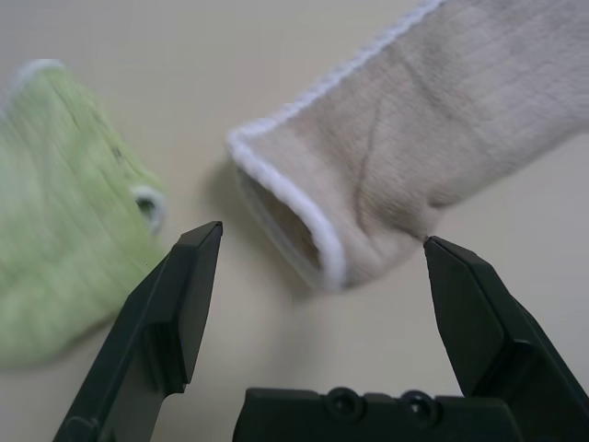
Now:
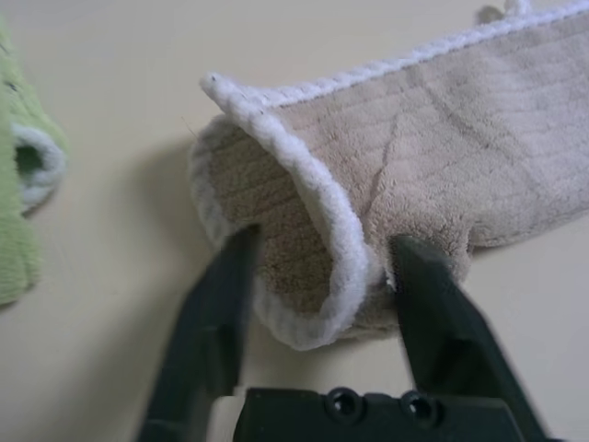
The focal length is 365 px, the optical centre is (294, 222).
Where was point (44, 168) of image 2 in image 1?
[155, 206]
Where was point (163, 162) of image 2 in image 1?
[221, 177]
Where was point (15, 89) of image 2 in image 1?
[122, 158]
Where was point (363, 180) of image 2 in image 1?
[355, 165]
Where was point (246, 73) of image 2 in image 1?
[260, 86]
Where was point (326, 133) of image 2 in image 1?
[324, 130]
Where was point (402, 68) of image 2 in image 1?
[382, 50]
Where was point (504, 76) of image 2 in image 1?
[479, 27]
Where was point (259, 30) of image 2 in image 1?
[263, 42]
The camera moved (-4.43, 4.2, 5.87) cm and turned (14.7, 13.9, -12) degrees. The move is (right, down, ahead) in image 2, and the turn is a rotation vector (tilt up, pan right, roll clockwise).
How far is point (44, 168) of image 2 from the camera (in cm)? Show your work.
Match in image 1: (155, 206)
Lens distortion: small
Without the rotation = (155, 206) rotated by (-14.7, -13.9, 12) degrees = (36, 261)
Disparity in y = 261 - 168 = 93 px
Pixels from centre = 261 - 222 = 39 px
Depth = (focal length * move down - pixels from centre * move ahead) / disparity = (365 * 4.2 - 39 * 5.87) / 93 = (1533 - 228.93) / 93 = 1304.07 / 93 = 14.0 cm
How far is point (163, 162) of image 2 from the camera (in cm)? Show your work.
Match in image 1: (221, 177)
Lens distortion: small
Without the rotation = (221, 177) rotated by (-14.7, -13.9, 12) degrees = (125, 246)
Disparity in y = 246 - 162 = 84 px
Pixels from centre = 246 - 222 = 24 px
Depth = (focal length * move down - pixels from centre * move ahead) / disparity = (365 * 4.2 - 24 * 5.87) / 84 = (1533 - 140.88) / 84 = 1392.12 / 84 = 16.6 cm
